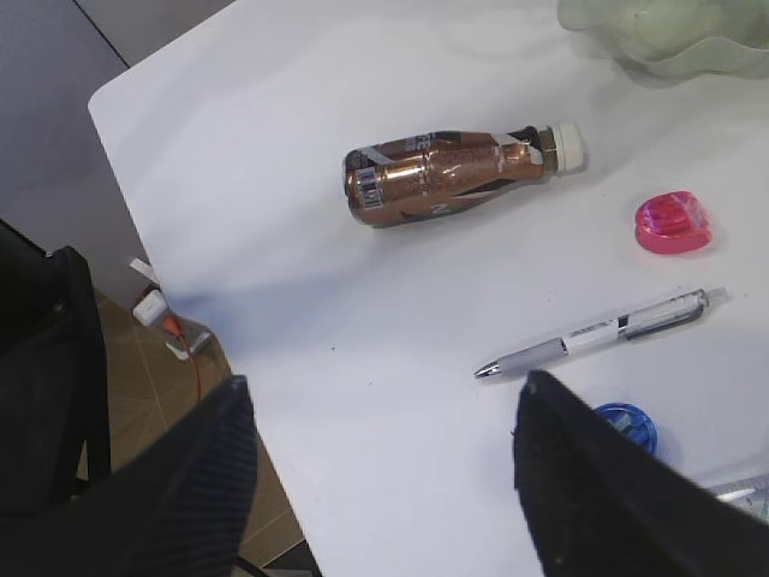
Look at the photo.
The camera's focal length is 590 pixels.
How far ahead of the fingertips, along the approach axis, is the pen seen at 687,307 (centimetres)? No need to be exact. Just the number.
19
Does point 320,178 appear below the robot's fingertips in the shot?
no
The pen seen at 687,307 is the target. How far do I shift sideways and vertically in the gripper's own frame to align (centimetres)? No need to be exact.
right 18, down 9
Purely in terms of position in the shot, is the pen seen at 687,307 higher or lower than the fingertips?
higher
